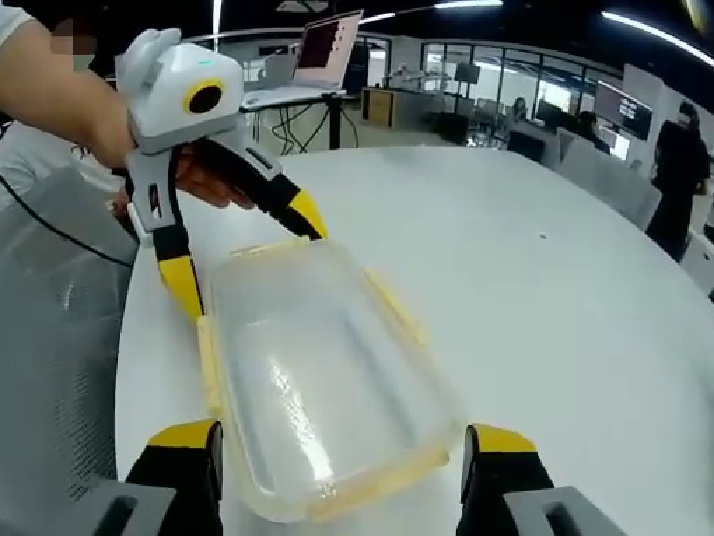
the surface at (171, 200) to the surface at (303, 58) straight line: 88.5 cm
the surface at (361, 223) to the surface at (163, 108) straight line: 29.7 cm
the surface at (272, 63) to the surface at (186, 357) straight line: 620.6 cm
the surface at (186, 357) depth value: 20.9 cm
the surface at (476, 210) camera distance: 47.0 cm
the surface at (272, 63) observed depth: 461.4 cm
